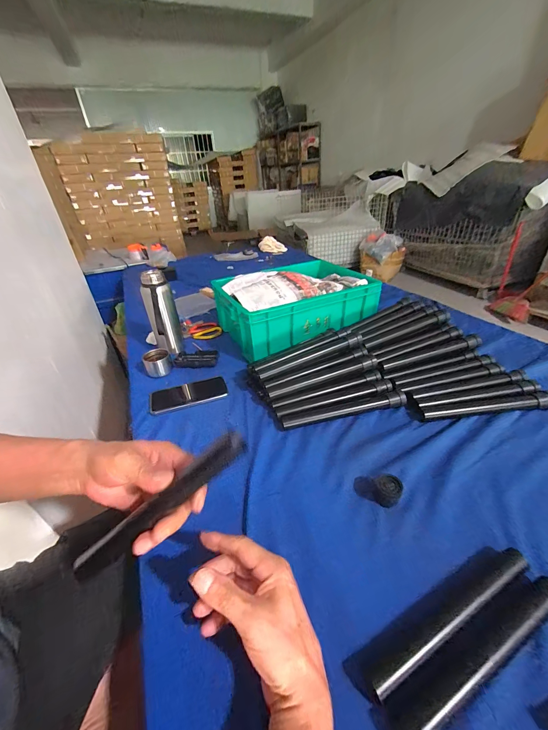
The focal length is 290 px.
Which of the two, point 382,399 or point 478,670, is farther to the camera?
point 382,399

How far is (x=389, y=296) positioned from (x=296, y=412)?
0.71 metres

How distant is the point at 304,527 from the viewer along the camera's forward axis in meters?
0.39

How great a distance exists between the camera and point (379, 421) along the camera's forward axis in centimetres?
54.6

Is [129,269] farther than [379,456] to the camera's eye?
Yes

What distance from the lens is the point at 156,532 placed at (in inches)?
10.05

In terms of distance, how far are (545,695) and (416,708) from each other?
11.6 cm

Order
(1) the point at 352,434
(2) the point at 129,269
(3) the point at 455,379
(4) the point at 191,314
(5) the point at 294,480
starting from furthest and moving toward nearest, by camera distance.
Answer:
(2) the point at 129,269, (4) the point at 191,314, (3) the point at 455,379, (1) the point at 352,434, (5) the point at 294,480

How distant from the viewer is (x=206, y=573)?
0.26m

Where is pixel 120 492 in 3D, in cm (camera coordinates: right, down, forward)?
(-16.4, 13.5, 30.7)

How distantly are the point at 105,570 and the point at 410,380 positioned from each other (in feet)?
2.05

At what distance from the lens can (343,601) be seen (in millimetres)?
322

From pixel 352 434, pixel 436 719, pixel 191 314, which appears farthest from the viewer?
pixel 191 314

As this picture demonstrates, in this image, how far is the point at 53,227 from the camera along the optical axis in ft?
4.48

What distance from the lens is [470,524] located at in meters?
0.38

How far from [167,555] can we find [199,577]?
139 mm

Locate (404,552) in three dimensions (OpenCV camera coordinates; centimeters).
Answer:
(16.0, 23.2, 35.5)

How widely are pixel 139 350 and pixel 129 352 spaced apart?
25 mm

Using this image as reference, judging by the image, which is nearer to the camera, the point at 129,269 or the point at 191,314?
the point at 191,314

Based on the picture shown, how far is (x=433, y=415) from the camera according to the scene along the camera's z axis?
20.88 inches

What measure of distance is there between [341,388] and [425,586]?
346mm

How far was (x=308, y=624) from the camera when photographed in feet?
0.82

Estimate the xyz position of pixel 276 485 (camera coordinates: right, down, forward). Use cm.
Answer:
(0.3, 18.4, 44.2)
